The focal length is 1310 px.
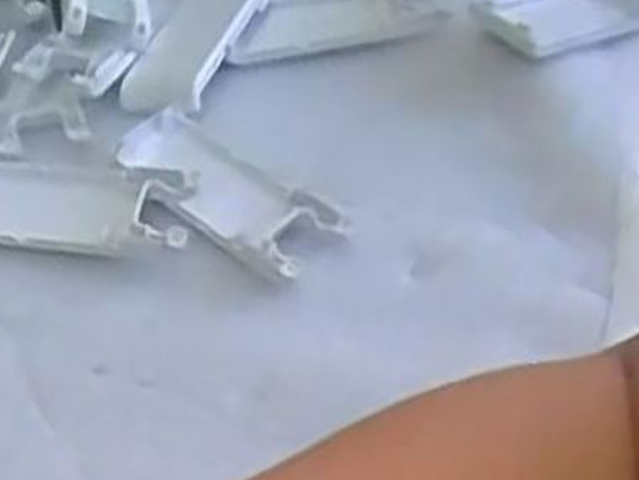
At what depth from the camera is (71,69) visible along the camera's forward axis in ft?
1.85

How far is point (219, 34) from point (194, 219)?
0.368 feet

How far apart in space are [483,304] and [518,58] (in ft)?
0.39

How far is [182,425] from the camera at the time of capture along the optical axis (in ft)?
1.49

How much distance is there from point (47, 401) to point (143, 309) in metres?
0.05

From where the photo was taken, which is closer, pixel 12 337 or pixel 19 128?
pixel 12 337

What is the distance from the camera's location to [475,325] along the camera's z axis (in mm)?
484

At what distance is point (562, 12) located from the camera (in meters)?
0.58

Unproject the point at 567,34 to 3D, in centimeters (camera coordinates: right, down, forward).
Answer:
(10.3, -8.6, 56.5)

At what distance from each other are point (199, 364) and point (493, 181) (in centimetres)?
14.3

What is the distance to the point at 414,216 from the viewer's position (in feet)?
1.69

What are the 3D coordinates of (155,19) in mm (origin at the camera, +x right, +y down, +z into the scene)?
(-74, -100, 587)

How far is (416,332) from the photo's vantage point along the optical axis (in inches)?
18.86

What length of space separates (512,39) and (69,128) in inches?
7.38

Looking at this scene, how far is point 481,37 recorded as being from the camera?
21.94 inches

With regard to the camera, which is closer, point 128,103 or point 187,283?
point 187,283

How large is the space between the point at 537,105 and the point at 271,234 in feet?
0.42

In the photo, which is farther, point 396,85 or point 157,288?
point 396,85

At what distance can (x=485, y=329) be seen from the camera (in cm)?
48.2

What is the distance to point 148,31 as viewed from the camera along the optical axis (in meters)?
0.57

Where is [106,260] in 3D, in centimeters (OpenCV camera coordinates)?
(-8.1, 0.8, 49.2)
